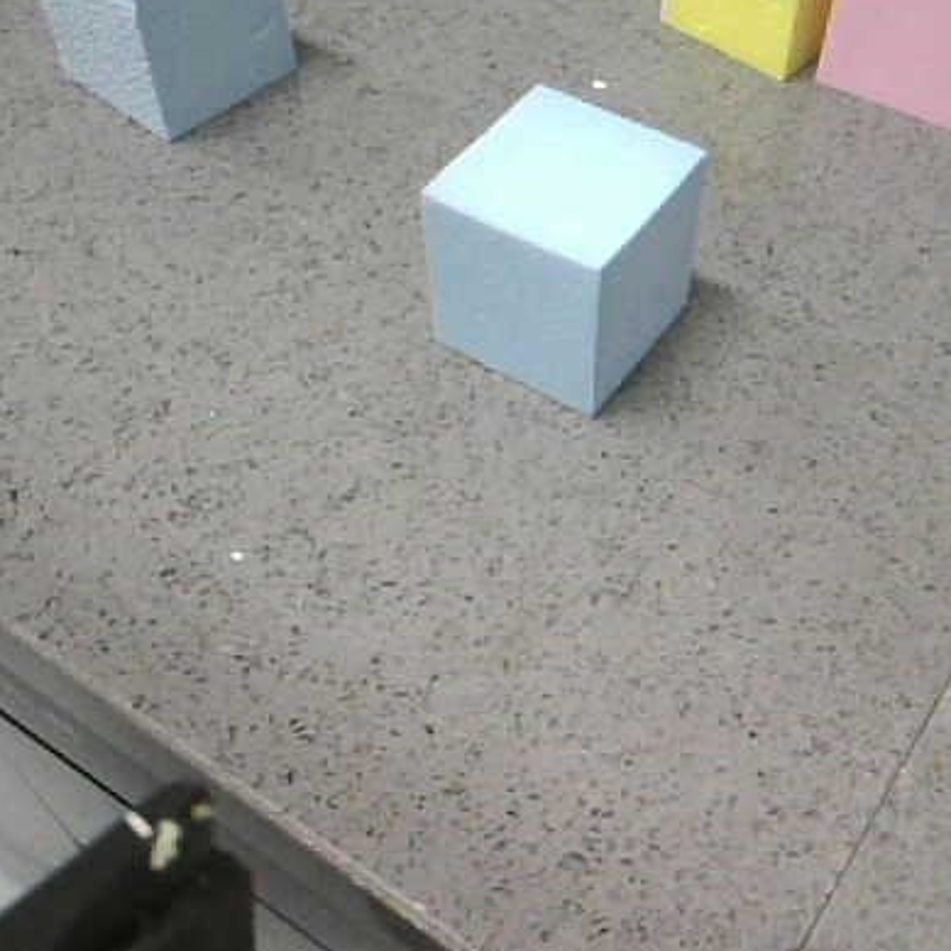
**Question:** how far to the pink cube at (920, 42) from the fingertips
**Answer:** About 39.8 centimeters.

